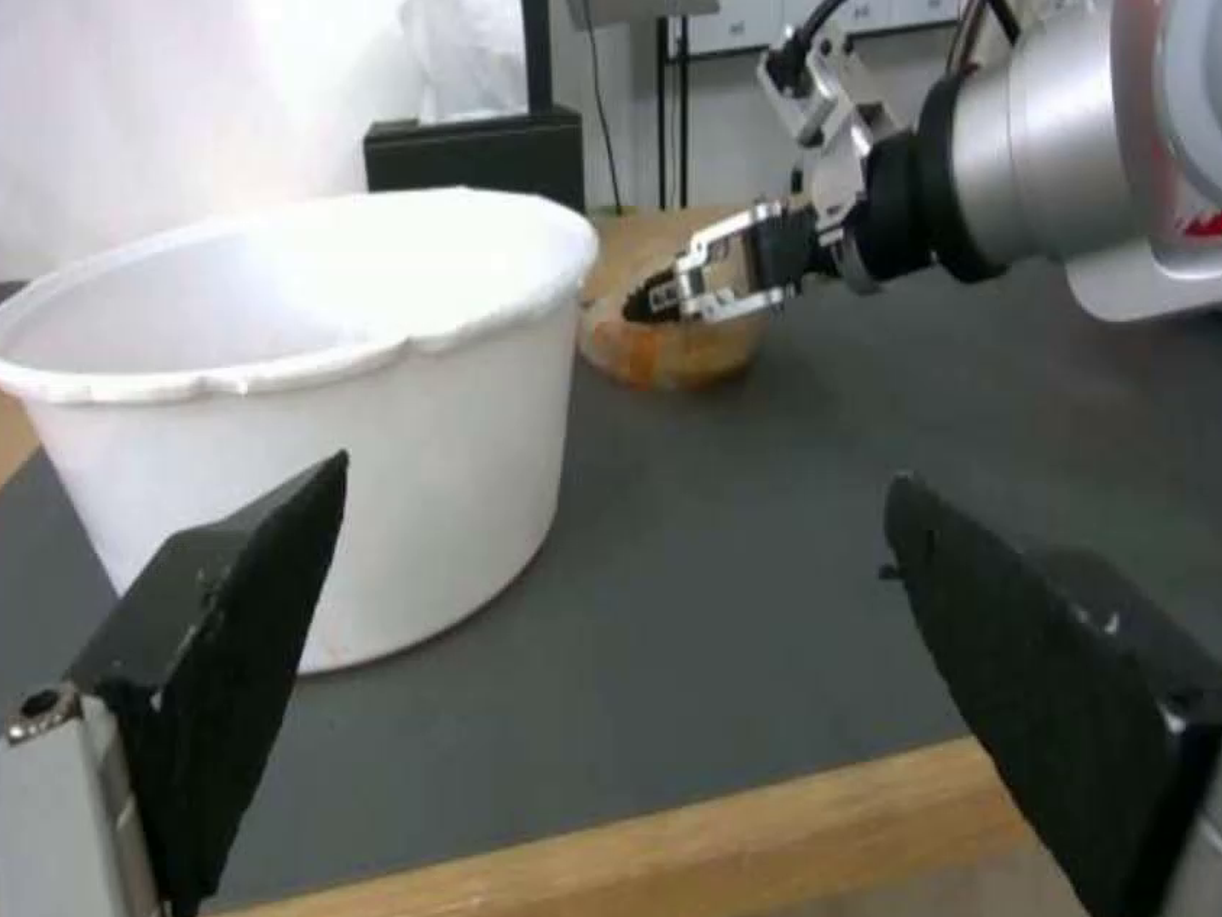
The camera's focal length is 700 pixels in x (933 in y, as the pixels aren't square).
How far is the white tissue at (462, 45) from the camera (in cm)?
66.1
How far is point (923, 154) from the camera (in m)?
0.282
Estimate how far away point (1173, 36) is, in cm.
21.0
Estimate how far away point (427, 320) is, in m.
0.379
